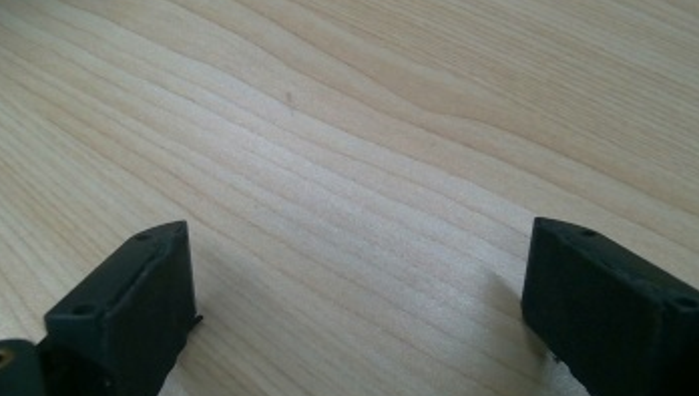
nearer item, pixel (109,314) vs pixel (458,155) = Pixel (109,314)
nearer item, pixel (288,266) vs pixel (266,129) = Pixel (288,266)
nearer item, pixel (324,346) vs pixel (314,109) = Pixel (324,346)
